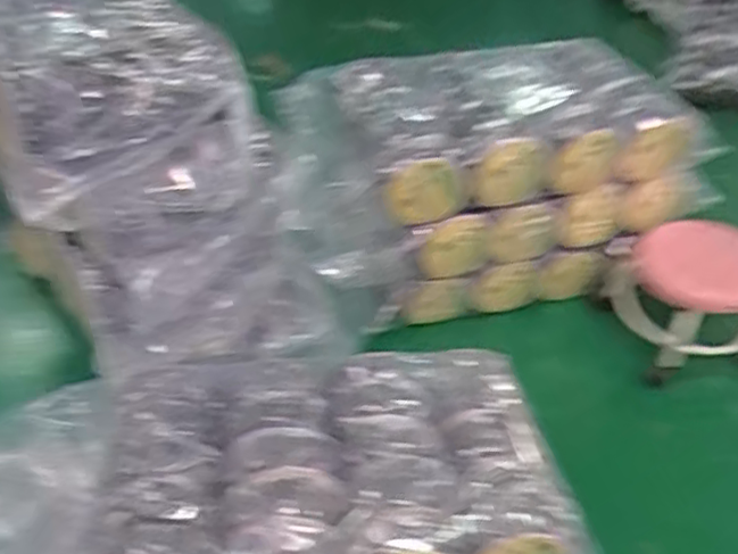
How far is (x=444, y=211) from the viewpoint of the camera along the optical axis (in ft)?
4.83

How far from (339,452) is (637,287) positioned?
0.90 m

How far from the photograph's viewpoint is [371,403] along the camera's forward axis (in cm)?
116.5

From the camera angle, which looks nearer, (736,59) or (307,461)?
(307,461)

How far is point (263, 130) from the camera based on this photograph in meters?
1.44

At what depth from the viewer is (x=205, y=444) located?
109.1cm

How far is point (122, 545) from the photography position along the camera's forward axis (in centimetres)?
94.7

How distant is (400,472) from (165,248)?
57.2 centimetres

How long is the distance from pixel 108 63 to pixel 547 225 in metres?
0.91

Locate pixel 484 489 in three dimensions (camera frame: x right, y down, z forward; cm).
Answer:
(16.5, 30.3, 107.1)

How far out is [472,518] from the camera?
1038 mm

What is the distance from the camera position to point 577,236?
1.65m

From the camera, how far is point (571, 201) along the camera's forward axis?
1560 mm

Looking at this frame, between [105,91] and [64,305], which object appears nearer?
[105,91]

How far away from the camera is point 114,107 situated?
123.5cm

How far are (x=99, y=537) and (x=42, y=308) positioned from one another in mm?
825

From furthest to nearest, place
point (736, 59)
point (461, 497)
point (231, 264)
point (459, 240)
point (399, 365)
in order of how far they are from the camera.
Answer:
point (736, 59) > point (459, 240) > point (231, 264) > point (399, 365) > point (461, 497)

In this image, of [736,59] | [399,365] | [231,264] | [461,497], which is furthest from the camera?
[736,59]

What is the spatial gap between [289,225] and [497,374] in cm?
46.4

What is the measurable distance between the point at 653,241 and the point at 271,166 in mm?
882

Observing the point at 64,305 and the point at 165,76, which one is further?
the point at 64,305

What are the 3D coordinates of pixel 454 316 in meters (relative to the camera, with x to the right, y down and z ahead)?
(0.190, 0.089, 1.680)

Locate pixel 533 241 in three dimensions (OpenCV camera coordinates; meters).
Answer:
(0.352, -0.075, 1.609)
